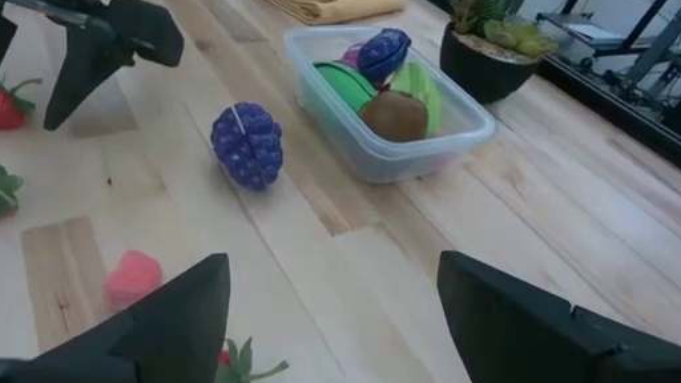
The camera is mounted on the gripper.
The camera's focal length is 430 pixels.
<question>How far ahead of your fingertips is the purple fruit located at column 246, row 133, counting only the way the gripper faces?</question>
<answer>18.9cm.</answer>
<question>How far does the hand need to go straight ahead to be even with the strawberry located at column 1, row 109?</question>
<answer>20.2cm.</answer>
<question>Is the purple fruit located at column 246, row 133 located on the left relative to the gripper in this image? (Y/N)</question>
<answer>Y.</answer>
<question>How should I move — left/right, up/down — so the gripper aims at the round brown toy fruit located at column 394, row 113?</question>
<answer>5.9cm to the right and 0.3cm up.</answer>
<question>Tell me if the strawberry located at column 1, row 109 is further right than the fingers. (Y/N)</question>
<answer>N.</answer>
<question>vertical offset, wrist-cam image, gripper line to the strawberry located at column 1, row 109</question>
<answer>0.7cm up.</answer>
